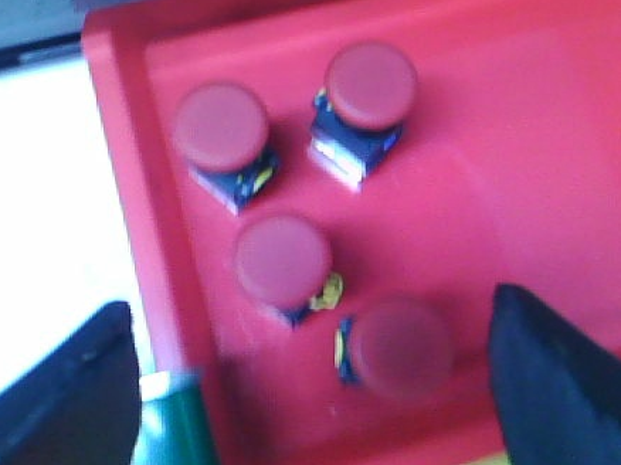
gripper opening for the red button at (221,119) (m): 0.037
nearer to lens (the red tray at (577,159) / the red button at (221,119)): red button
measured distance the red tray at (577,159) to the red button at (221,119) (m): 0.190
